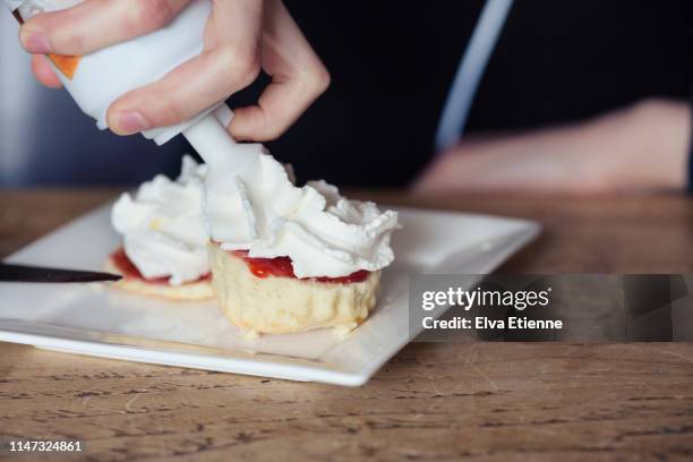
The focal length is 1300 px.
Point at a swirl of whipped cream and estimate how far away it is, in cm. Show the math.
Position in the image: (294, 219)
Edges: (206, 187), (392, 255)
Apparent size = sqrt((392 - 206)**2 + (255 - 187)**2) = 198 px
Real size ~ 7.2 cm
Distance from the camera = focal length * real size / apparent size = 1300 * 7.2 / 198 = 47.3 cm
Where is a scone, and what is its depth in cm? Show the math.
Position in the image: (287, 293)
Edges: (212, 282), (373, 307)
Apparent size = sqrt((373 - 212)**2 + (307 - 282)**2) = 163 px
Real size ~ 5.9 cm
Distance from the camera = focal length * real size / apparent size = 1300 * 5.9 / 163 = 47.1 cm
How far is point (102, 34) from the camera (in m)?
0.416
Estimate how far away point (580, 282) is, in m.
0.532
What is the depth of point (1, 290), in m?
0.513
